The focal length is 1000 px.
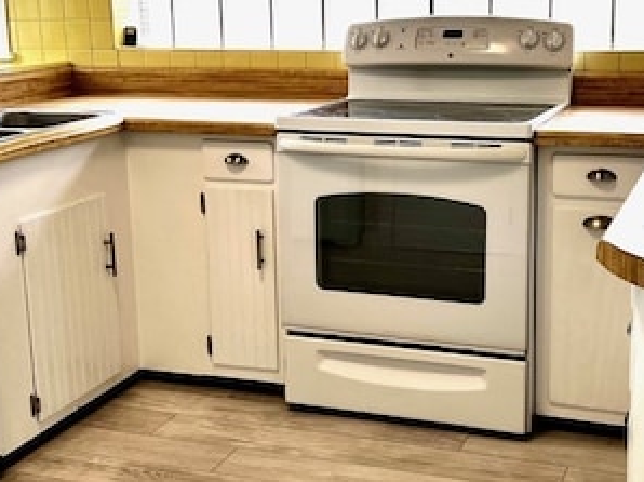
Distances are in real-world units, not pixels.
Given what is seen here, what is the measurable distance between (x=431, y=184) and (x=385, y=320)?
0.44 m

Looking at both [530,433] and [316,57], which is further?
[316,57]

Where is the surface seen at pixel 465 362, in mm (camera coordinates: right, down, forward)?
(422, 353, 2914)

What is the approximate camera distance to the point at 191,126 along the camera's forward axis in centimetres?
311

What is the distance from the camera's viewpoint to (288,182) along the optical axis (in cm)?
301

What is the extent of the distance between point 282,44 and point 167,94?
474mm

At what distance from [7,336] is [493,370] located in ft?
4.47

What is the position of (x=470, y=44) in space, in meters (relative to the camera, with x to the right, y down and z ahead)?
(0.48, -0.64, 3.17)

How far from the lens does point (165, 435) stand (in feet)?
10.0

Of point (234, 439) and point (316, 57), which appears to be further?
point (316, 57)

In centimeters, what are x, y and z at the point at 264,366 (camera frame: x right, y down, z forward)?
(-18, 40, 326)

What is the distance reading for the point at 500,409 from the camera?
2897 millimetres

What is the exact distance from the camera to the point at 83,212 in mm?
3083

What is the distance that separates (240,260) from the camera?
3.20 meters

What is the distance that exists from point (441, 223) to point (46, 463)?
4.30ft

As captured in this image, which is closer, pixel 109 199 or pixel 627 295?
pixel 627 295

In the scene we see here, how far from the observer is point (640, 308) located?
5.26ft

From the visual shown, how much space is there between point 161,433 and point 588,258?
4.51 feet

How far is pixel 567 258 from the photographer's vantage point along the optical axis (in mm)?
2780

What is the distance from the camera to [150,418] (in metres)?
3.18

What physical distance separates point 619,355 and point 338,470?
850mm
